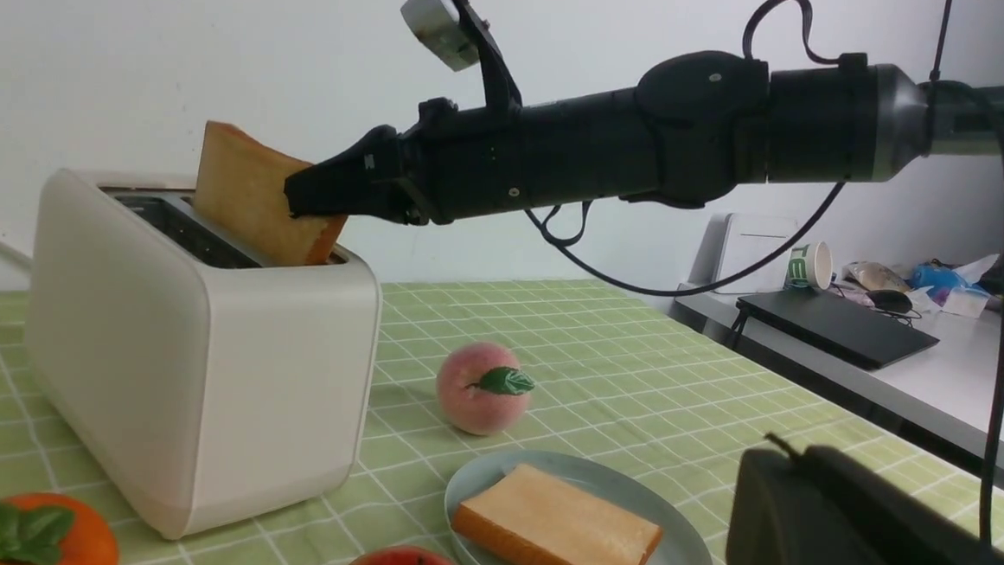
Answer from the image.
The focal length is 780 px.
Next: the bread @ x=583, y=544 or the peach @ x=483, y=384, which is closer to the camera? The bread.
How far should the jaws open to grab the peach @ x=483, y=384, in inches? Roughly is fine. 3 inches.
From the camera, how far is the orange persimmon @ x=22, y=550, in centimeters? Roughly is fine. 34 centimeters.
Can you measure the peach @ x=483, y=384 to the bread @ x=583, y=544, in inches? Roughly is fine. 7 inches.
